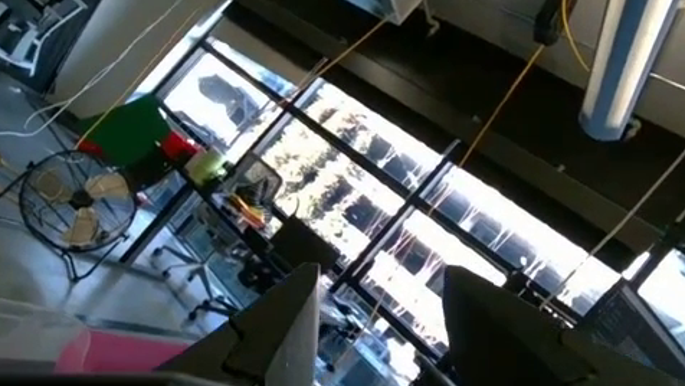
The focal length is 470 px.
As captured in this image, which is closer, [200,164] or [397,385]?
[200,164]

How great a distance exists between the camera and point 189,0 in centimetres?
407.4

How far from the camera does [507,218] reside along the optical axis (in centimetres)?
344.2

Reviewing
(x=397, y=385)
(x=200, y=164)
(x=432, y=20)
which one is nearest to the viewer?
(x=200, y=164)

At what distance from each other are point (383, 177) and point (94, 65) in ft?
8.389

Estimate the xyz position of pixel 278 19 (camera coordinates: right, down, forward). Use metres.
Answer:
(-0.598, -1.612, 4.353)

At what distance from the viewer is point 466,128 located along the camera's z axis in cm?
355.9

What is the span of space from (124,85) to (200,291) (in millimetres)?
1984

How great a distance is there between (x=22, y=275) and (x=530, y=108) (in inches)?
130.99

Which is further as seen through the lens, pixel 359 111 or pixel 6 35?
pixel 359 111

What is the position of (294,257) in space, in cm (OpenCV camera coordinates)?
(-24.7, 32.7, 237.1)

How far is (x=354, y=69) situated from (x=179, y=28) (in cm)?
162.2

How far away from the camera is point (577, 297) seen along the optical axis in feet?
10.320

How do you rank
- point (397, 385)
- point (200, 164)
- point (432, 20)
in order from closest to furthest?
point (200, 164)
point (397, 385)
point (432, 20)

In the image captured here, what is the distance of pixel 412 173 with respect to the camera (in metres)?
3.712

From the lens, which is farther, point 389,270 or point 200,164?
point 389,270

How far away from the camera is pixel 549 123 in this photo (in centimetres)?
340.5

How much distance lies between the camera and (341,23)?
4139 mm

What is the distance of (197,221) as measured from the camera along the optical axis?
12.248ft

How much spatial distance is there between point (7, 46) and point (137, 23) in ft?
3.496

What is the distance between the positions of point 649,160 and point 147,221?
11.334ft

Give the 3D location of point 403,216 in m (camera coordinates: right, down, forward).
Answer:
(0.470, 0.185, 3.608)

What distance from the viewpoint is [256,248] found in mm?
2232
